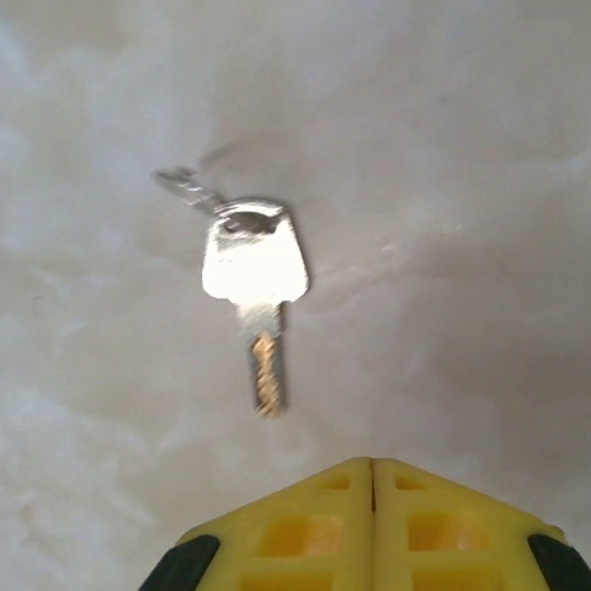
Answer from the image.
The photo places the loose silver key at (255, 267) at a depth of 11.0 cm.
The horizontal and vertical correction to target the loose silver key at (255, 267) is 2.6 cm left and 3.1 cm up.
